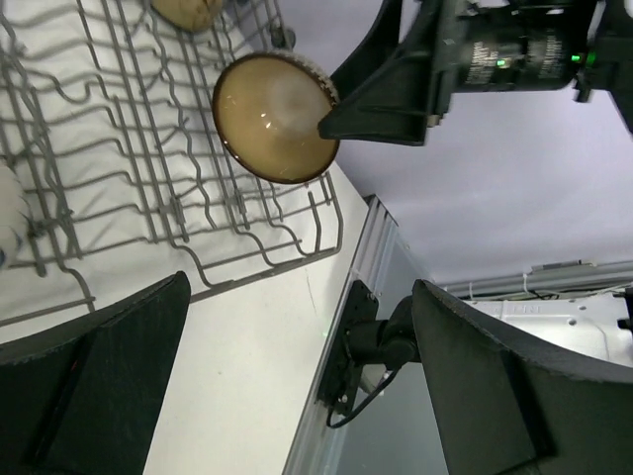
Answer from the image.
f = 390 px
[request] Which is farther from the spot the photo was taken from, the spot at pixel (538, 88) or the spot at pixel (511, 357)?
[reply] the spot at pixel (538, 88)
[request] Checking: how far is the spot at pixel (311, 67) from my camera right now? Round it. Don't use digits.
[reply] eleven inches
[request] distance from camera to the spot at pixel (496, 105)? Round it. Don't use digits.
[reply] twenty-two inches
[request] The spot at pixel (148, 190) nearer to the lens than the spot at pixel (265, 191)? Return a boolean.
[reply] true
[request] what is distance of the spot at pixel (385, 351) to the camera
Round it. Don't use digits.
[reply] twenty inches
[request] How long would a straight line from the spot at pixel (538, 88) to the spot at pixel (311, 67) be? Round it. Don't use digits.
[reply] seven inches
